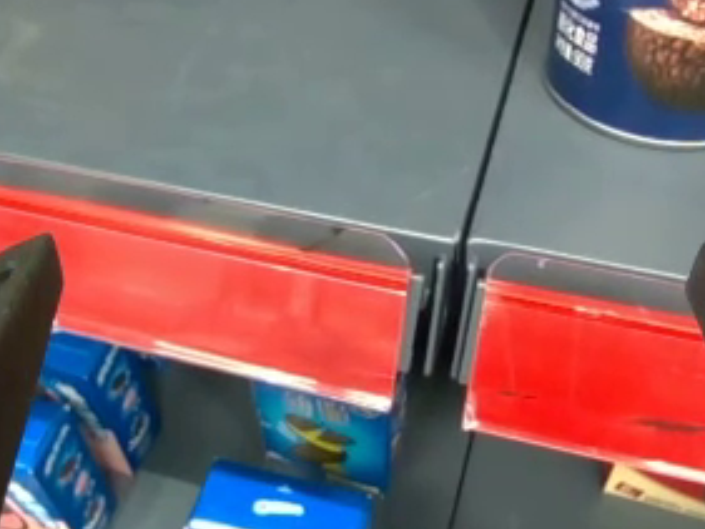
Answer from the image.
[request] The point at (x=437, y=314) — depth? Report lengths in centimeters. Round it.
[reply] 22 centimeters
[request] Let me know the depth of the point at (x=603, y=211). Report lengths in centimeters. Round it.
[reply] 22 centimeters
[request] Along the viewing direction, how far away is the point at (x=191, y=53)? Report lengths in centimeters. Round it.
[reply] 27 centimeters
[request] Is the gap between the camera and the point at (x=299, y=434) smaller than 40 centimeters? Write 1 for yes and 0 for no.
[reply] 0
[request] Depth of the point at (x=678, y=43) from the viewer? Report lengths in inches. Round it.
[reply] 8 inches
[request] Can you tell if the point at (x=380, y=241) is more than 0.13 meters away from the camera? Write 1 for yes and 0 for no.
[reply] 1
